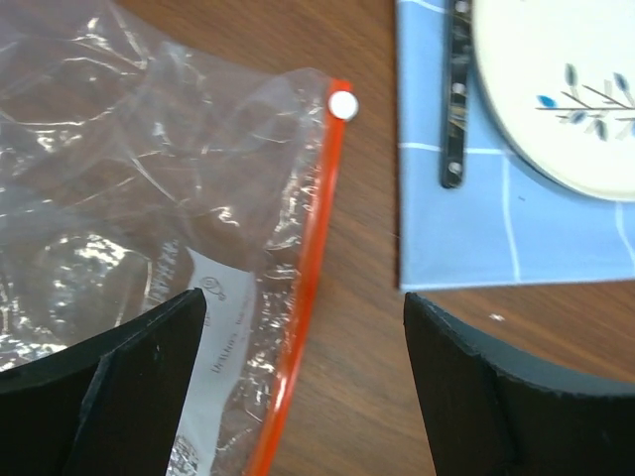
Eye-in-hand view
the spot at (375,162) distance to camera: 23 centimeters.
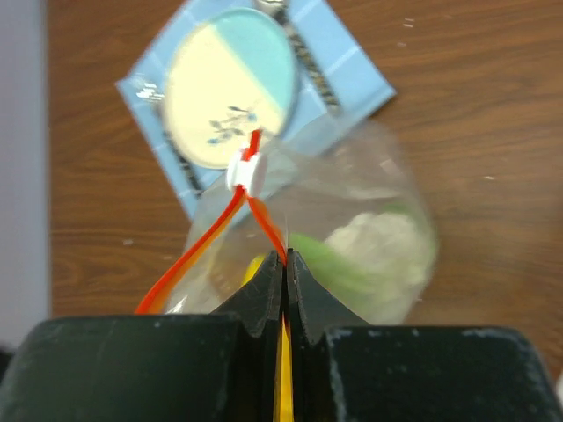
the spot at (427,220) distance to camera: 35 centimeters.
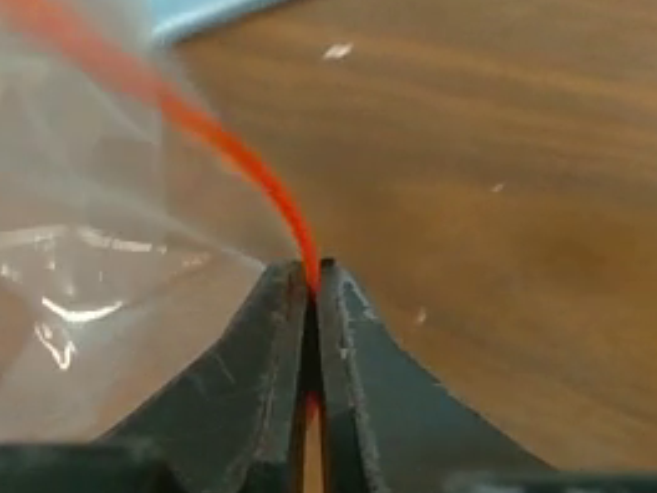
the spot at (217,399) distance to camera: 9 centimeters.
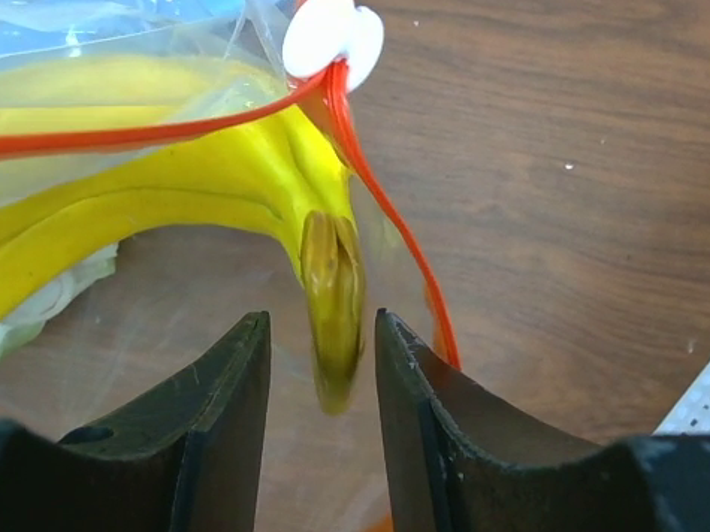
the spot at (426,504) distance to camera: 7 centimeters.
